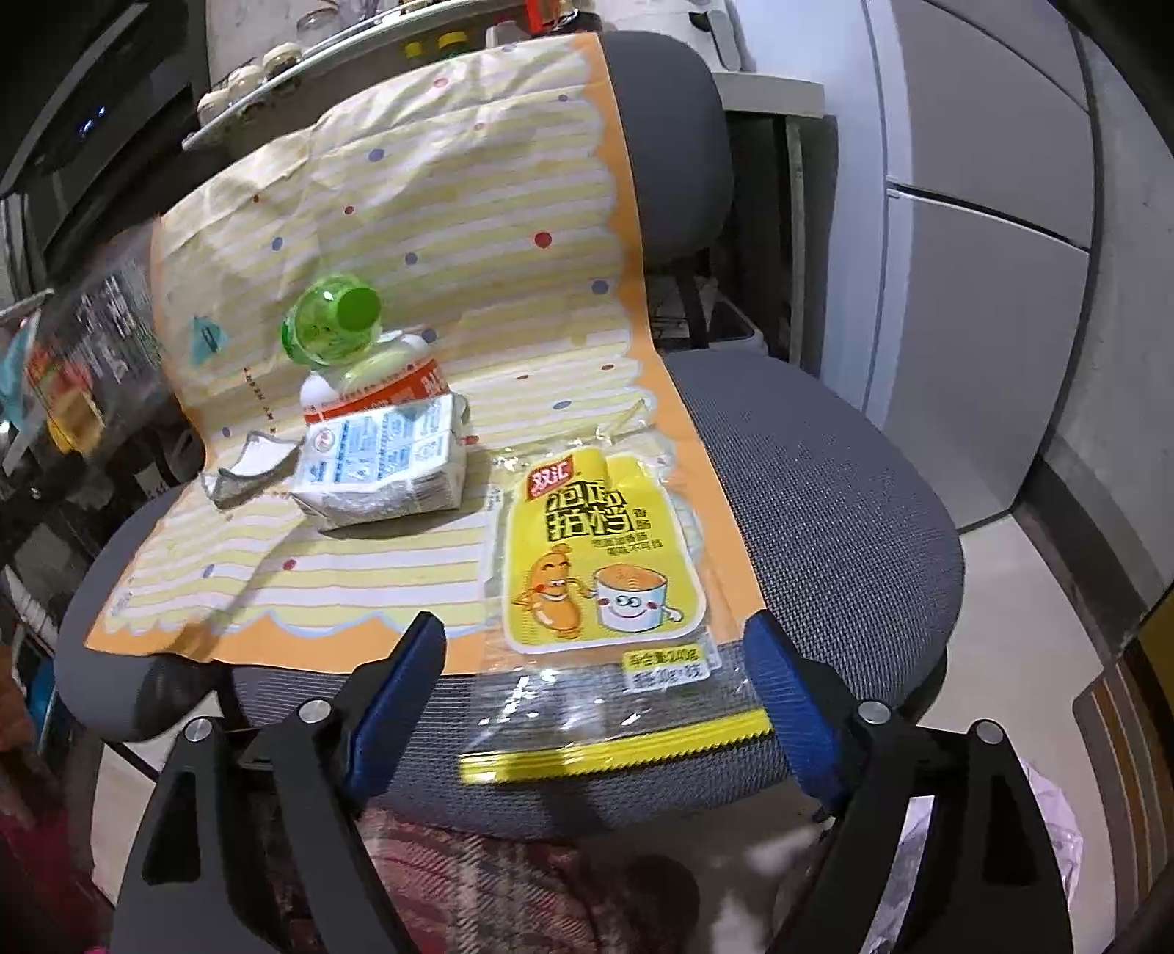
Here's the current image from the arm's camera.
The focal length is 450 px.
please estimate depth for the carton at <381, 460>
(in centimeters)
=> ~24.7 centimeters
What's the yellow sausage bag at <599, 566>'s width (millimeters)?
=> ~83 millimeters
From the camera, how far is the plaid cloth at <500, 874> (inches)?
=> ~5.8 inches
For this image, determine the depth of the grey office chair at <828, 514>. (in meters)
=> ~0.205 meters
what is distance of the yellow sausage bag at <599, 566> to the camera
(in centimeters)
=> ~18.9 centimeters
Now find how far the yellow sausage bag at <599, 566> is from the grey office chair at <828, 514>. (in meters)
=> ~0.119 meters
